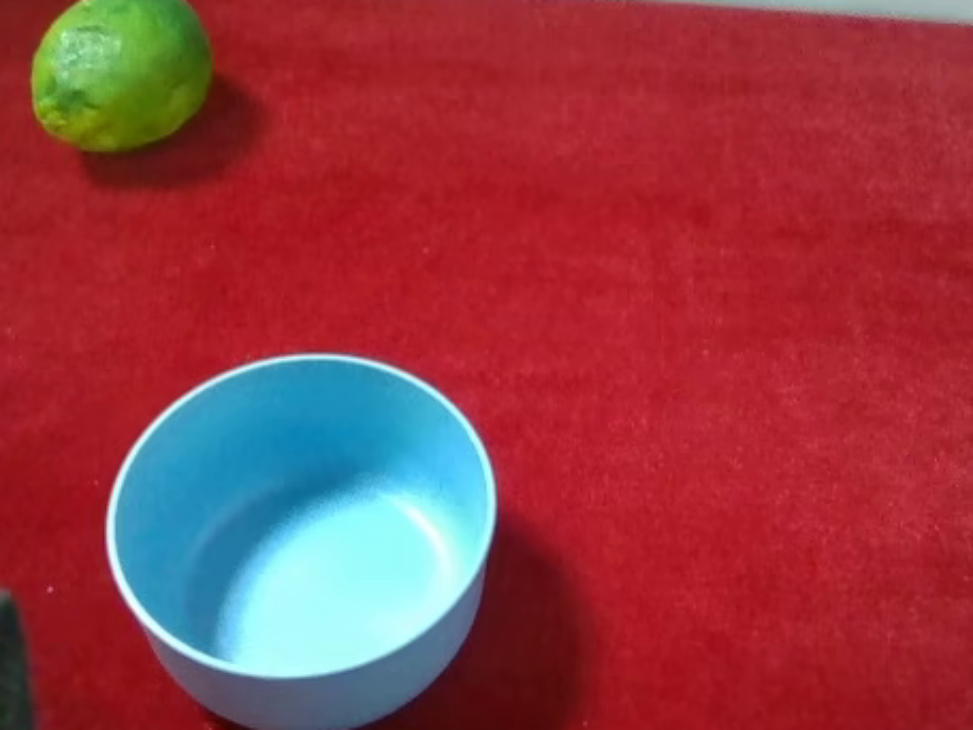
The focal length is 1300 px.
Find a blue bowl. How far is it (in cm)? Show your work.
Location: (150, 485)
Edges: (218, 377), (411, 702)
Apparent size = √((411 - 218)² + (702 - 377)²) = 378 px
Actual size ≈ 11.8 cm
Distance = focal length × actual size / apparent size = 1300 × 11.8 / 378 = 40.6 cm
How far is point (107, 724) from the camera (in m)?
0.401
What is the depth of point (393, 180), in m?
0.568
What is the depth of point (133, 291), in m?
0.520
